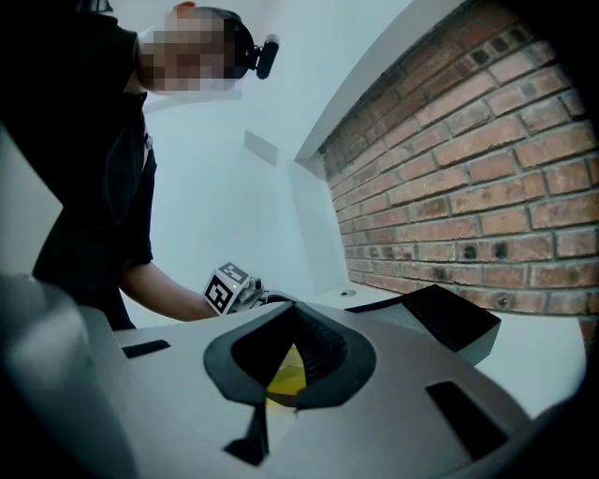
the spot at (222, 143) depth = 28.0 in.
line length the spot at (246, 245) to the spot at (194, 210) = 13.2 in.
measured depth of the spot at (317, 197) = 27.1 in.
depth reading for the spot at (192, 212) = 24.7 in.
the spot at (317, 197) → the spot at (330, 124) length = 13.1 in.
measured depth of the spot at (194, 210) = 24.9 in.
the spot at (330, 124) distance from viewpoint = 18.2 in.
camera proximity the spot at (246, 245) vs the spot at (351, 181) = The spot at (351, 181).
